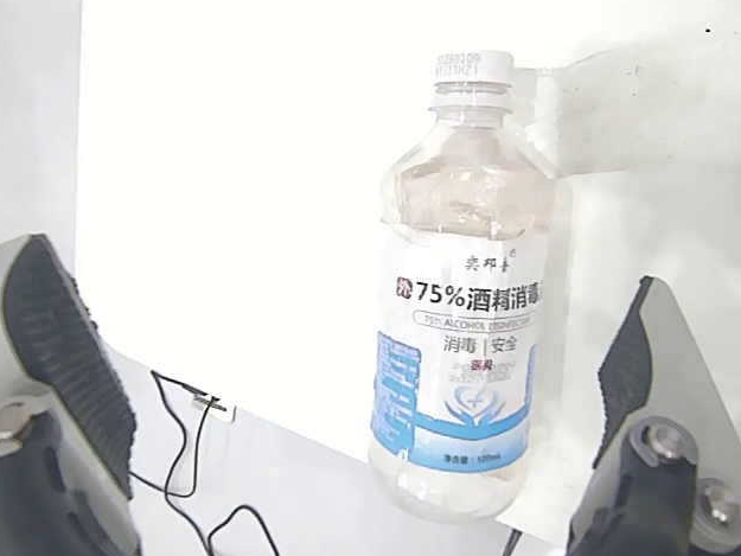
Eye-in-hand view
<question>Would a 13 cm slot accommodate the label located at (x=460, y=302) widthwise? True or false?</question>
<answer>True</answer>
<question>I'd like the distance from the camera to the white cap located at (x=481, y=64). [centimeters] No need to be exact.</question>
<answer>20 cm</answer>
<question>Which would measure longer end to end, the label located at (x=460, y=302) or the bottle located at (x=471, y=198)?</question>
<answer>The bottle</answer>
